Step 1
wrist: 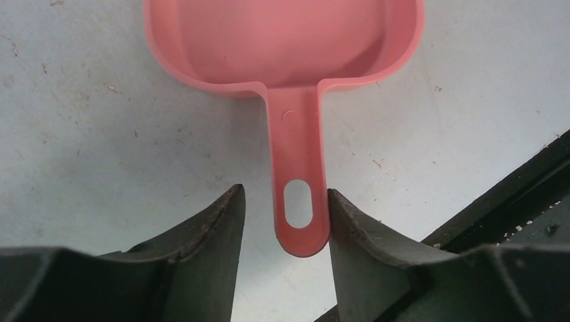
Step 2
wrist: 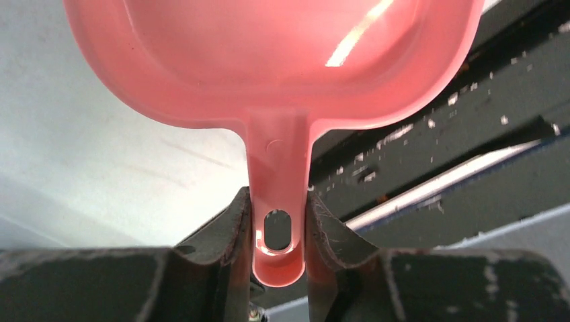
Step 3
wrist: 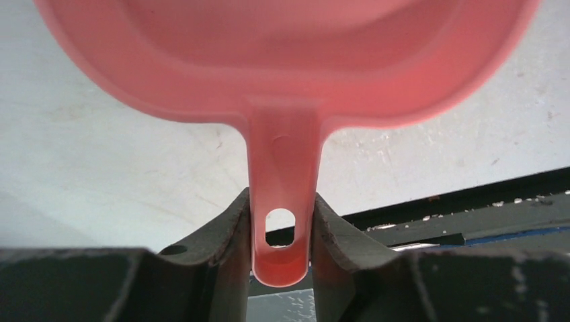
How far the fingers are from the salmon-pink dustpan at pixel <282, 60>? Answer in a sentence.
The distance separating the salmon-pink dustpan at pixel <282, 60> from the fingertips is 6.7 centimeters.
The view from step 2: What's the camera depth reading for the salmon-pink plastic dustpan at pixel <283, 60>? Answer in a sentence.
The salmon-pink plastic dustpan at pixel <283, 60> has a depth from the camera of 13.1 centimeters.
